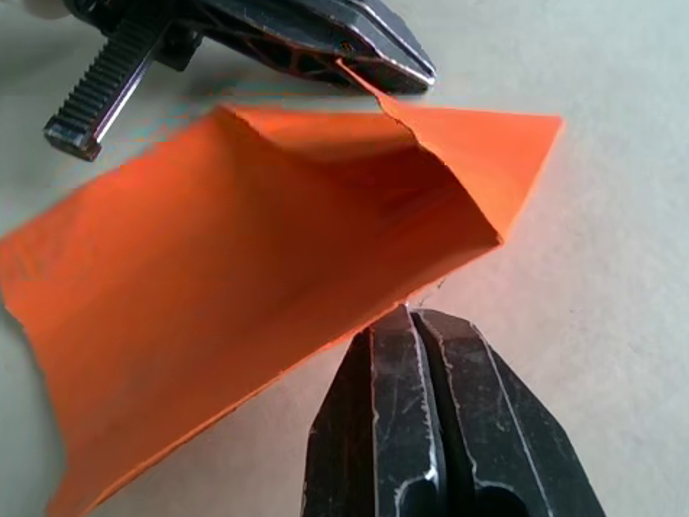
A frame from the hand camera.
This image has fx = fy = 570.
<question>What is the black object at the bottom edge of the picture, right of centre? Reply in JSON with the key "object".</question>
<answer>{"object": "gripper jaws"}</answer>
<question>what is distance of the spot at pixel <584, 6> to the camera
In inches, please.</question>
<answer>6.9 inches</answer>
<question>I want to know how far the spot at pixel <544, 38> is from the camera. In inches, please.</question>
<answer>6.8 inches</answer>
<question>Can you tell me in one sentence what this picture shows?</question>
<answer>A folded orange sheet that looks like paper lies on a pale surface, with black gripper jaws at the bottom and another black mechanical device at the top.</answer>
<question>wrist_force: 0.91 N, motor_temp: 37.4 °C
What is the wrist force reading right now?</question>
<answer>The wrist force reading is 0.91 N.</answer>
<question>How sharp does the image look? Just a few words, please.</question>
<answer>Somewhat soft and slightly grainy</answer>
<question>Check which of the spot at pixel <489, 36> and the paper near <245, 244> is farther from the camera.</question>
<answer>The spot at pixel <489, 36></answer>
